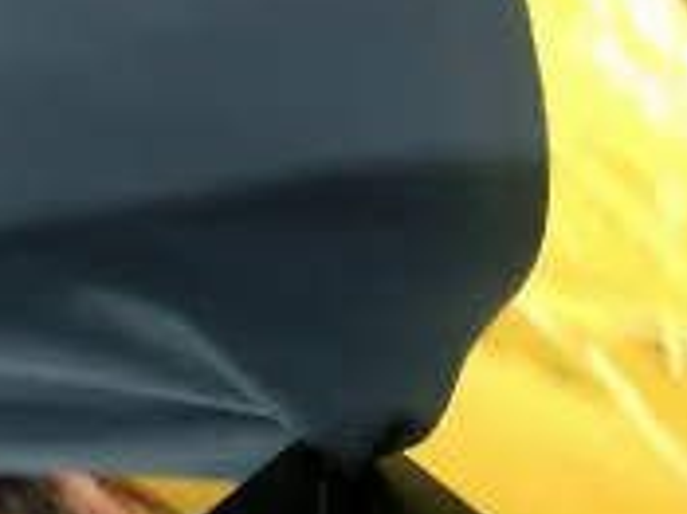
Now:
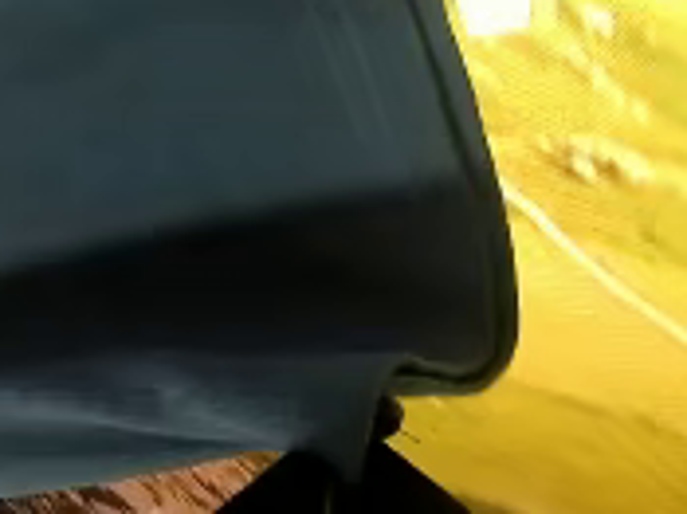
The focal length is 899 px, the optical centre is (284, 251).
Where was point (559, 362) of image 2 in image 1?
[490, 407]
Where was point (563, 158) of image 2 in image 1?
moved
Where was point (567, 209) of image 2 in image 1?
moved
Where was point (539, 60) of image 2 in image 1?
moved
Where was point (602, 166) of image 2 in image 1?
moved
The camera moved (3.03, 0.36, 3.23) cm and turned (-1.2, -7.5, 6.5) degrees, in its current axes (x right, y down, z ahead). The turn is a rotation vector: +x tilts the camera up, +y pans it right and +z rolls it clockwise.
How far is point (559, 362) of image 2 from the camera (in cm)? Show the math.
Same point in image 1: (490, 407)
Lens distortion: small
Without the rotation = (490, 407) rotated by (1.2, 7.5, -6.5) degrees = (634, 362)
Disparity in x = 634 - 559 = 75 px
Pixels from centre = 634 - 284 = 350 px
Depth = (focal length * move right - pixels from centre * move ahead) / disparity = (899 * 3.03 - 350 * 3.23) / 75 = (2723.97 - 1130.5) / 75 = 1593.47 / 75 = 21.2 cm
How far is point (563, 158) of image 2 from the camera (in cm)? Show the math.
Same point in image 1: it moved, so can't triangulate
Depth ≈ 19.1 cm
